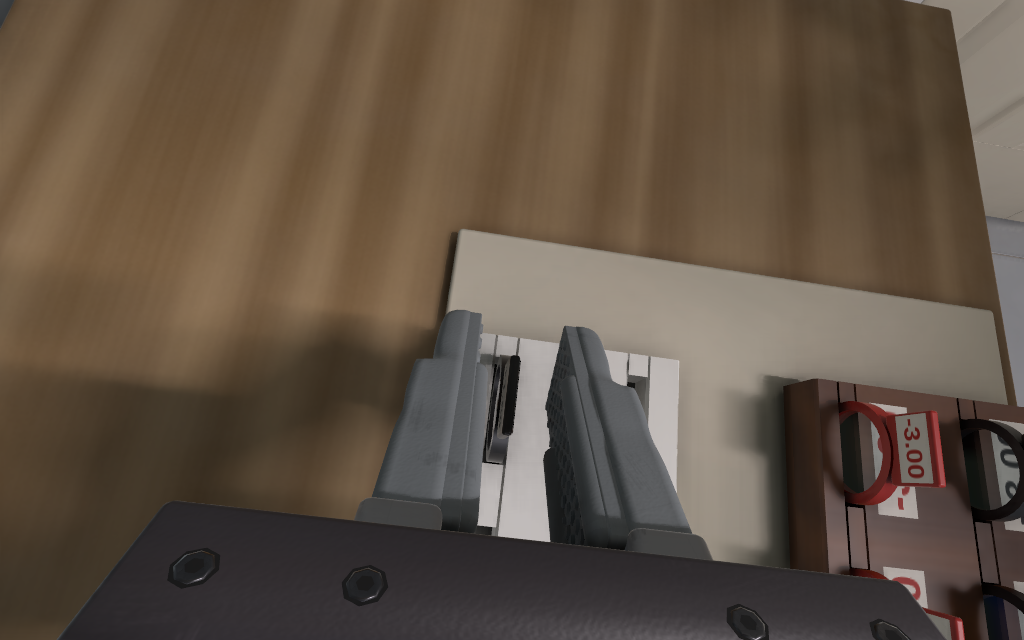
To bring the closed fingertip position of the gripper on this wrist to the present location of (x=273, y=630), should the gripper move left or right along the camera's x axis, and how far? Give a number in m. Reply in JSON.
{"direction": "left", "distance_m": 0.024}

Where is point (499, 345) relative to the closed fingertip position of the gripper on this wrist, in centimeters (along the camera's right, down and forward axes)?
(-0.6, -0.2, 4.5)

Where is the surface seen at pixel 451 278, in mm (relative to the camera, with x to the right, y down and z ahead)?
(-26, -18, 225)

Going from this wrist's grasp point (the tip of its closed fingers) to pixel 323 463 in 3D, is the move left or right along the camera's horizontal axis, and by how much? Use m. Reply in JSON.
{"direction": "left", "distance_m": 0.075}

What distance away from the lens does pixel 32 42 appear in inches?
9.48

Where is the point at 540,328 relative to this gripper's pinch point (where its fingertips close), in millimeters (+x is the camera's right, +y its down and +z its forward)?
(11, -8, 69)

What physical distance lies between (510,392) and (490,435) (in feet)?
0.159

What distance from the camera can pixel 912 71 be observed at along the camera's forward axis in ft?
0.982

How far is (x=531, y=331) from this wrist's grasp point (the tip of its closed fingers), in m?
0.069

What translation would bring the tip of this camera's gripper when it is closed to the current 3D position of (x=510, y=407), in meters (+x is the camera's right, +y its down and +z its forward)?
(-0.001, 0.014, -0.001)

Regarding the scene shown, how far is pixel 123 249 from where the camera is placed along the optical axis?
0.219 meters

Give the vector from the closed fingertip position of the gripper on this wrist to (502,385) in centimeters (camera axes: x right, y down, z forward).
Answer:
(-0.4, 1.0, 1.8)

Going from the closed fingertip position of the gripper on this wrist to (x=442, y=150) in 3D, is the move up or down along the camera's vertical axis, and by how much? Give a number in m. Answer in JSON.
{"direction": "up", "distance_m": 0.093}

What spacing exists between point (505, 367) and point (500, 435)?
0.022 m

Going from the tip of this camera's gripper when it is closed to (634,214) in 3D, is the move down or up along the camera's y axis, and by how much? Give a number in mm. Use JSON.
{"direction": "up", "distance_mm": 63}

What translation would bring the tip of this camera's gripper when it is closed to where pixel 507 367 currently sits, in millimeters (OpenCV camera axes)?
(-2, 3, 6)

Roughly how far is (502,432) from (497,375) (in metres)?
0.049

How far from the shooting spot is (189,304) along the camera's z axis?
0.709 ft

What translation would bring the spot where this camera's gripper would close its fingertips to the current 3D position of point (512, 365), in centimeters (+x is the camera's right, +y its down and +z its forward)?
(-0.1, 0.2, 0.3)

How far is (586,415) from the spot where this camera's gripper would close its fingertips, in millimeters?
47
